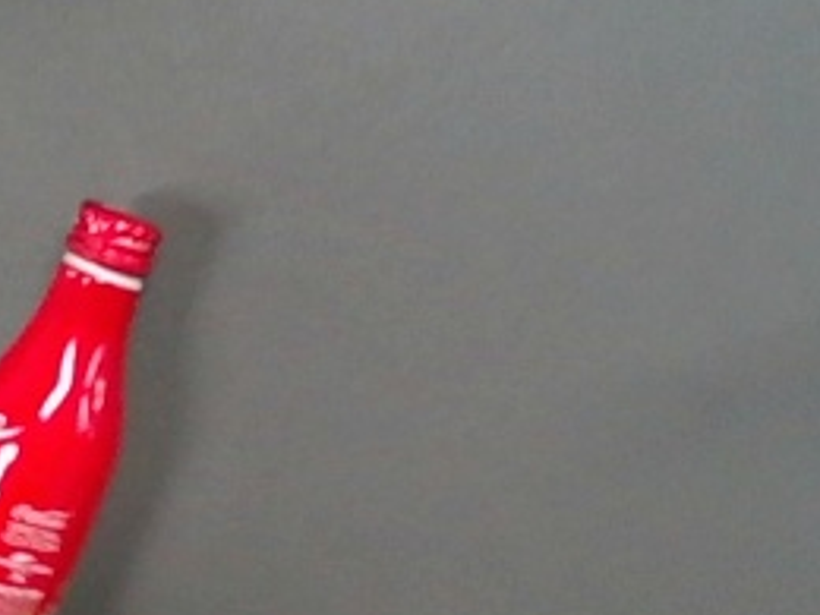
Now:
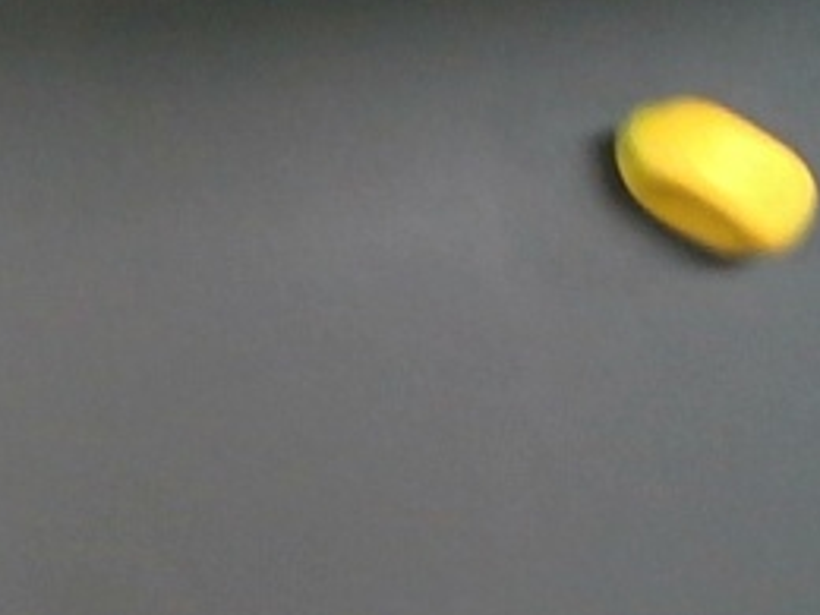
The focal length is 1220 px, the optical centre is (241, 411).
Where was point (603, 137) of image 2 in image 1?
out of view
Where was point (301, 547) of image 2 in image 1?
[511, 287]
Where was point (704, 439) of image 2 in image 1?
out of view
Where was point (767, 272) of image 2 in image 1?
out of view
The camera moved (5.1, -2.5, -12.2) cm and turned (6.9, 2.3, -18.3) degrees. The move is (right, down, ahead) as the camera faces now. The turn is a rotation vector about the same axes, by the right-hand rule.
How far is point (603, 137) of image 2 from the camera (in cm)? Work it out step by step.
Match in image 1: out of view, so can't triangulate
Depth ≈ 54.0 cm
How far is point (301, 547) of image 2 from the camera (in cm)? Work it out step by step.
Match in image 1: (511, 287)
Lens distortion: small
Corrected for the turn = (511, 287) rotated by (-6.9, -2.3, 18.3) degrees = (462, 515)
Shift in x = 462 - 301 = 161 px
Pixels from centre = 462 - 241 = 221 px
Depth = (focal length * move right - pixels from centre * move ahead) / shift = (1220 * 5.1 - 221 * (-12.2)) / 161 = (6222 - (-2696.2)) / 161 = 8918.2 / 161 = 55.4 cm
